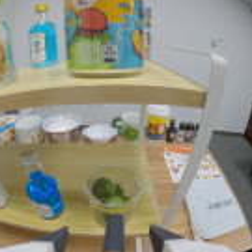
(1) Work out how far the two-tier wooden shelf seen at (129, 84) is from the camera's viewpoint. Tell me briefly.
Solution: Looks like 8.3 cm.
(2) Give me the range from the camera to the white-lidded cup seen at (157, 120). Answer in a sentence.
Solution: That's 58.0 cm.
(3) Are the camera and the slim blue bottle seen at (41, 36) more than 30 cm apart? Yes or no?
Solution: No
